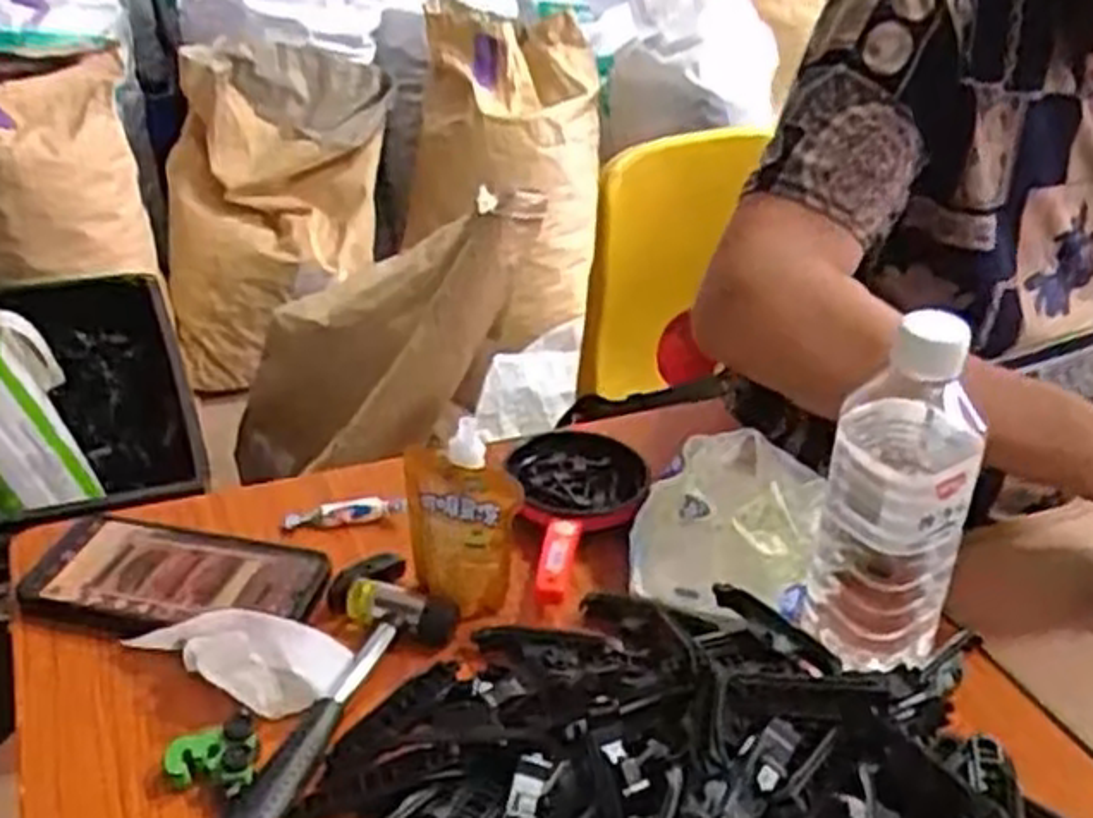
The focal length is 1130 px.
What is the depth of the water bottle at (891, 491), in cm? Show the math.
Edges: (937, 308), (862, 671)
Physical size parallel to the image plane: about 18.7 cm
Size in the image = sqrt((937 - 862)^2 + (671 - 308)^2) = 371 px
Depth = focal length * physical size / size in the image = 1130 * 18.7 / 371 = 57.0 cm
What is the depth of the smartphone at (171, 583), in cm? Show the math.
Edges: (35, 563), (313, 609)
Physical size parallel to the image plane: about 16.0 cm
Size in the image = sqrt((313 - 35)^2 + (609 - 563)^2) = 282 px
Depth = focal length * physical size / size in the image = 1130 * 16.0 / 282 = 64.1 cm
